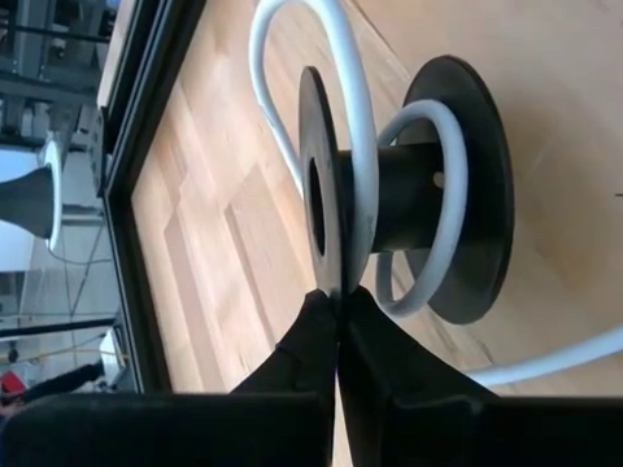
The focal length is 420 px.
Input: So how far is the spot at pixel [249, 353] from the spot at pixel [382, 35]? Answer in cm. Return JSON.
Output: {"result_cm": 16.3}
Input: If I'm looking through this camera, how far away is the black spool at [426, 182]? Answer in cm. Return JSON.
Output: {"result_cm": 10.6}
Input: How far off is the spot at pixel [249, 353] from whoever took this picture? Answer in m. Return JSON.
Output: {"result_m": 0.221}
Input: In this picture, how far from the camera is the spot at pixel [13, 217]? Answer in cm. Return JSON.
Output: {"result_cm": 138.3}
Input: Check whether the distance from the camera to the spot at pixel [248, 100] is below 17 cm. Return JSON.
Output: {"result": false}
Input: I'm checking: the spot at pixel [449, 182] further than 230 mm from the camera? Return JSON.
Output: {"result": false}
